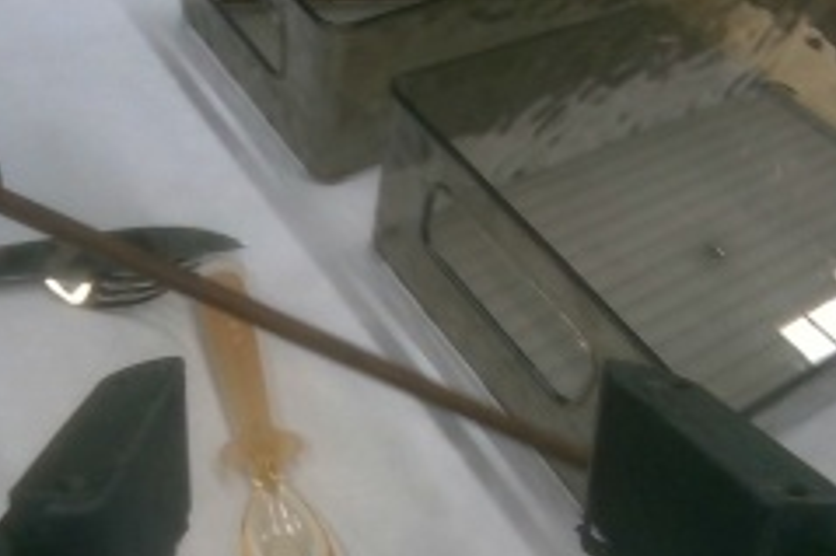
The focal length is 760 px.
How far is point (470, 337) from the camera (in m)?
0.270
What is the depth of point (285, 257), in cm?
30.8
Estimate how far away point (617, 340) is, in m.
0.201
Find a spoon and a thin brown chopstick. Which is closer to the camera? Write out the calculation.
Spoon: pixel (281, 529), depth ≈ 24.1 cm
Thin brown chopstick: pixel (8, 204), depth ≈ 20.2 cm
Compare the depths: 20.2 < 24.1
Closer: thin brown chopstick
